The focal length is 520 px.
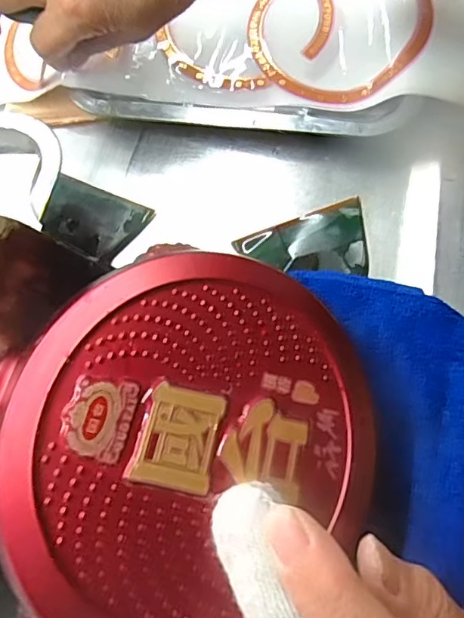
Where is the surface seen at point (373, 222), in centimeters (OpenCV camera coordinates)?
(9.3, -5.9, 33.2)

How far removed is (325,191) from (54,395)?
0.216m

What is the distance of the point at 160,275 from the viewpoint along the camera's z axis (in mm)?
207

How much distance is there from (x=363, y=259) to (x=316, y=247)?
3.0 centimetres

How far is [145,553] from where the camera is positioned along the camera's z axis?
0.194 metres

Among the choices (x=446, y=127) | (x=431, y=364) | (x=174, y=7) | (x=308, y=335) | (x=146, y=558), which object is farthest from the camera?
(x=446, y=127)

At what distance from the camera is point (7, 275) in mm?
215

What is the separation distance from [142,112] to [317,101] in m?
0.124

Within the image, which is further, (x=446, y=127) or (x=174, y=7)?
(x=446, y=127)

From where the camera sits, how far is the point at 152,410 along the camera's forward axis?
199mm

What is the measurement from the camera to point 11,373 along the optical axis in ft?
0.699

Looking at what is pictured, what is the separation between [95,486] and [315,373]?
0.083m

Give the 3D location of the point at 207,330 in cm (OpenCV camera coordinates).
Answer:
(-0.8, 0.5, 20.7)

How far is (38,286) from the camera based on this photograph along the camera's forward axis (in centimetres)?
22.8

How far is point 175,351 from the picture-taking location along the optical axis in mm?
204

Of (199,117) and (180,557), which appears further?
(199,117)

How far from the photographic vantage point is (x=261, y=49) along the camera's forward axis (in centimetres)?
35.7

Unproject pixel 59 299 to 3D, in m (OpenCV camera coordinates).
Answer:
(-0.072, -0.008, 0.237)

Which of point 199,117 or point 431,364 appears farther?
point 199,117

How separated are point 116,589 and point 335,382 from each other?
0.095 meters

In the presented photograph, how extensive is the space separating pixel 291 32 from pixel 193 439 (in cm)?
39.7

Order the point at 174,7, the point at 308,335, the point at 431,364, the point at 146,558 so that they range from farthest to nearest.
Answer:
1. the point at 174,7
2. the point at 431,364
3. the point at 308,335
4. the point at 146,558

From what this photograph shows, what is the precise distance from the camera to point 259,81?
14.00 inches
